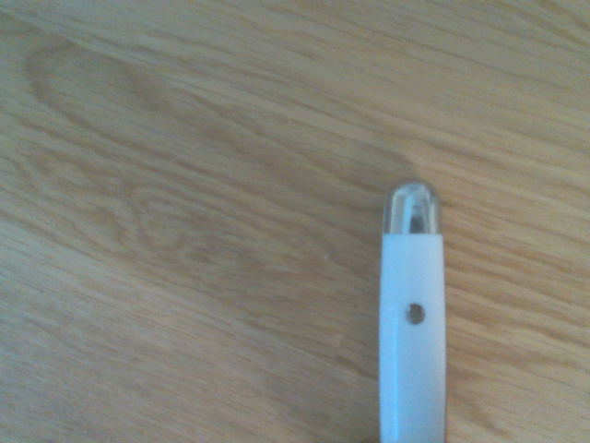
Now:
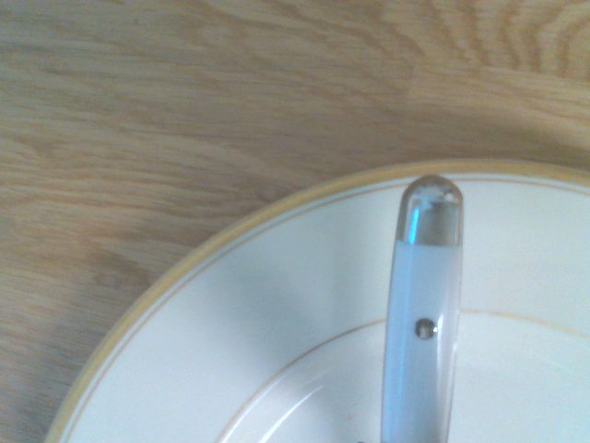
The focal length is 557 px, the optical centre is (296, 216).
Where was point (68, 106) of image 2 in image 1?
out of view
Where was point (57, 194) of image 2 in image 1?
out of view
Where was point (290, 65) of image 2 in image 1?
out of view
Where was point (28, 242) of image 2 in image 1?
out of view
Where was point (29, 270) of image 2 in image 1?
out of view
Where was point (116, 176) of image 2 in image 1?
out of view
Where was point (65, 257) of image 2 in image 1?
out of view
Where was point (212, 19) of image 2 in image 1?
out of view
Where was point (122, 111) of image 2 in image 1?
out of view
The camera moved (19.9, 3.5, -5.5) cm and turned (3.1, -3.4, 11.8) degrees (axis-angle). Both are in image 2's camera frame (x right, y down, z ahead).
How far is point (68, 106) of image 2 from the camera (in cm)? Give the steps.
In image 1: out of view, so can't triangulate
Depth by eye ≈ 19.4 cm
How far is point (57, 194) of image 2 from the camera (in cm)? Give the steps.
In image 1: out of view, so can't triangulate
Depth by eye ≈ 19.2 cm
